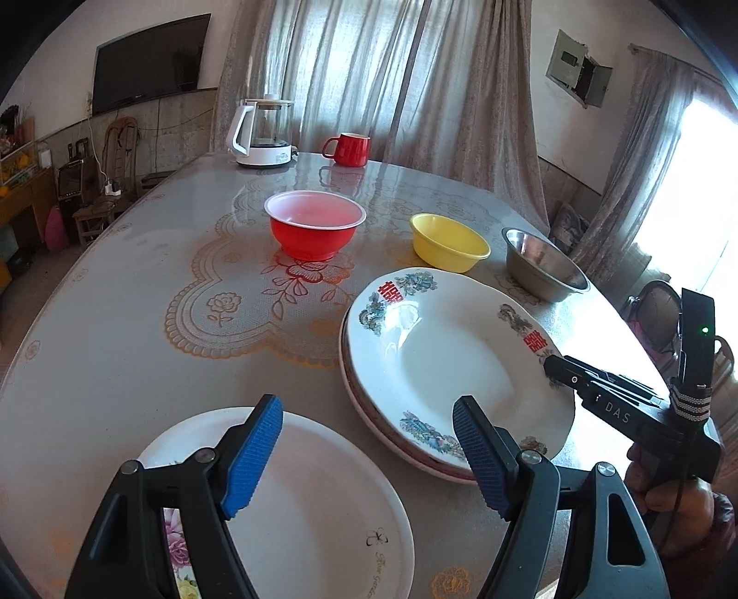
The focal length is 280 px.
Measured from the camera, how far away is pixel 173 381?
0.552ft

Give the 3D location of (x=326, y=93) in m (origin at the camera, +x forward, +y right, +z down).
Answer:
(1.304, -0.250, -1.400)

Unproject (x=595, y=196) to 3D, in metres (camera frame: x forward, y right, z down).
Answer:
(1.872, 2.215, -1.221)

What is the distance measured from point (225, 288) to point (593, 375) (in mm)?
326

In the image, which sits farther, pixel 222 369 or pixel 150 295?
pixel 150 295

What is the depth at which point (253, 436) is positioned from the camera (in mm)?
84

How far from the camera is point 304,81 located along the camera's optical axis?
1225mm

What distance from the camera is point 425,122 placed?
58.29 inches

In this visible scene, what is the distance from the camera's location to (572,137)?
1.63m

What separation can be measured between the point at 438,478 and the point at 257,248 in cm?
29.5

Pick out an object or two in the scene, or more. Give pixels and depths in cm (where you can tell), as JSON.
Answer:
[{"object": "glass kettle", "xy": [263, 133]}, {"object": "red bowl", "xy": [313, 230], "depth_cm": 25.8}, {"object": "yellow bowl", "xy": [448, 244]}, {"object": "round table", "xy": [115, 323]}, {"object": "white floral plate", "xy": [313, 488], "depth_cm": 13.6}, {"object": "steel bowl", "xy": [539, 267]}]

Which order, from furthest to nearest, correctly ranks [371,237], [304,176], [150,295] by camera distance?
[304,176]
[371,237]
[150,295]

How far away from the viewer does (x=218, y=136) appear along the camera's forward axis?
1.35 metres

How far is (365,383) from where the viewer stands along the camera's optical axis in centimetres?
15.9

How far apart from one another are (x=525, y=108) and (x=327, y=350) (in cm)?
211.8

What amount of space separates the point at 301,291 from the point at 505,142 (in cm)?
193.7

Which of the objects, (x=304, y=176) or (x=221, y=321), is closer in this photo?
(x=221, y=321)

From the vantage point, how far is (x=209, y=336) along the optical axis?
0.20 metres
